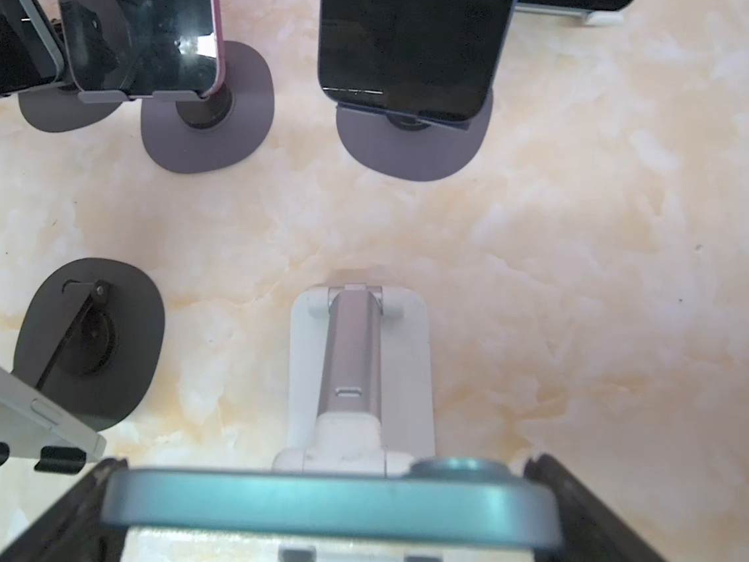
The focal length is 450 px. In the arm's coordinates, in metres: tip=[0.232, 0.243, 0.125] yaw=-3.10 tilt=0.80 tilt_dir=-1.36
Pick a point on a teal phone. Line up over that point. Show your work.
Teal phone: at (327, 508)
Spot straight below the gripper: (317, 484)
Gap right in the image ≈ 0.007 m
Gap up in the image ≈ 0.003 m
Image right, in the arm's axes = (cos(yaw), sin(yaw)) = (cos(-3.10), sin(-3.10)) = (-0.999, -0.042)
Image up, in the arm's axes = (-sin(yaw), cos(yaw)) = (0.042, -0.999)
Move = gap right * image right + gap up * image up = 0.007 * (-0.999, -0.042) + 0.003 * (0.042, -0.999) = (-0.007, -0.003) m
Target = tip + move = (0.232, 0.243) + (-0.007, -0.003) = (0.225, 0.240) m
Length of the move = sqrt((-0.007)^2 + (-0.003)^2) = 0.008 m
Lined up to begin with (within 0.02 m)? 0.008 < 0.02, so yes
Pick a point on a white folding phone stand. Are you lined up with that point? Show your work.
White folding phone stand: at (361, 354)
Spot straight below the gripper: (317, 484)
Gap right in the image ≈ 0.005 m
Gap up in the image ≈ 0.029 m
Image right, in the arm's axes = (cos(yaw), sin(yaw)) = (cos(-3.10), sin(-3.10)) = (-0.999, -0.042)
Image up, in the arm's axes = (-sin(yaw), cos(yaw)) = (0.042, -0.999)
Move = gap right * image right + gap up * image up = 0.005 * (-0.999, -0.042) + 0.029 * (0.042, -0.999) = (-0.004, -0.029) m
Target = tip + move = (0.232, 0.243) + (-0.004, -0.029) = (0.228, 0.214) m
Length of the move = sqrt((-0.004)^2 + (-0.029)^2) = 0.029 m
Lined up (within 0.02 m)? 0.029 >= 0.02, so no
